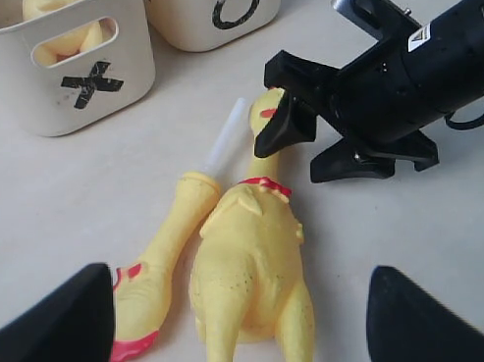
Prompt: How far forward of the tool tip is the whole rubber chicken at (250, 296), along the tool axis? Answer in centimetres.
Response: 17 cm.

Prompt: Would the tool's pointing direction hit within 5 cm of the whole rubber chicken at (250, 296)? (Y/N)
Response: N.

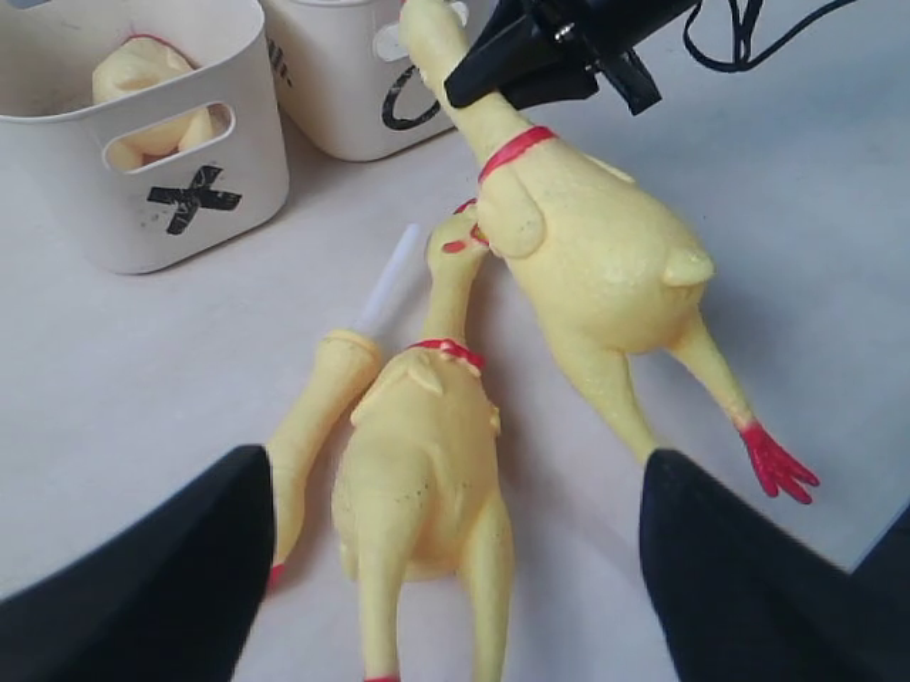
Prompt: How far forward of the tool tip is the whole rubber chicken at (612, 270), along the tool axis? Answer in centimetres.
Response: 18 cm.

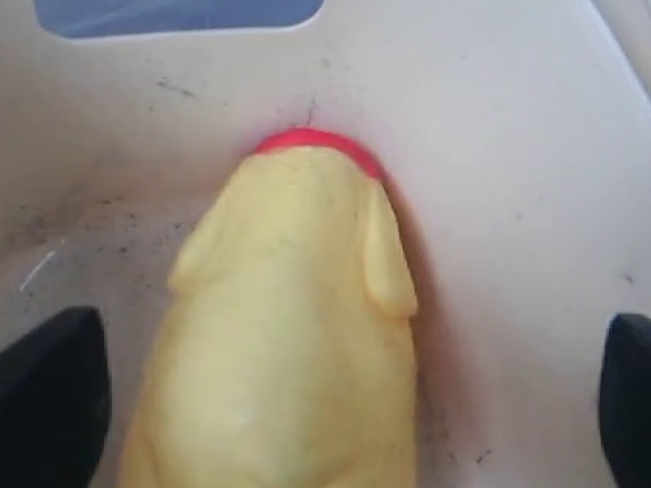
Prompt: How far forward of the tool tip is the whole rubber chicken at (268, 454), along the tool axis? Answer in centimetres.
Response: 4 cm.

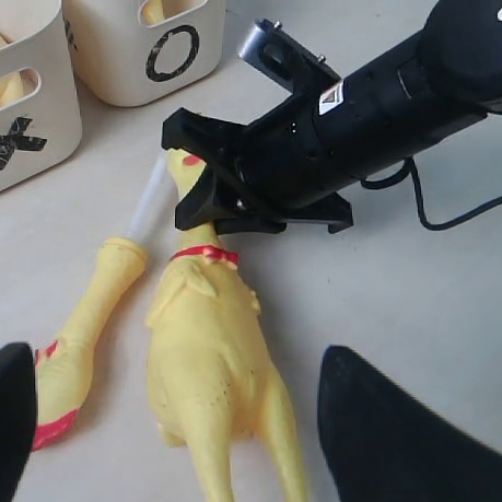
Prompt: How far forward of the tool tip is the whole rubber chicken at (217, 390), along the tool axis? Answer in centimetres.
Response: 15 cm.

